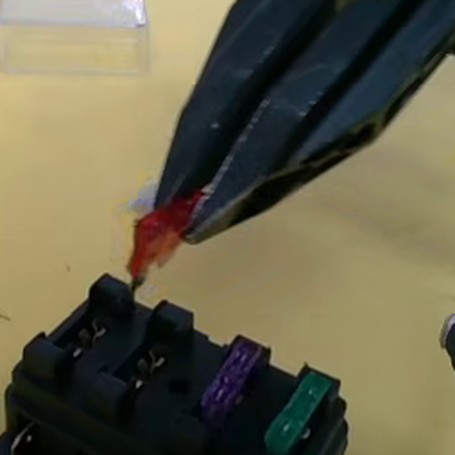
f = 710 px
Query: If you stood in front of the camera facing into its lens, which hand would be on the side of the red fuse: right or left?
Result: Right.
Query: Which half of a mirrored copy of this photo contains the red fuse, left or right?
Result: Right.
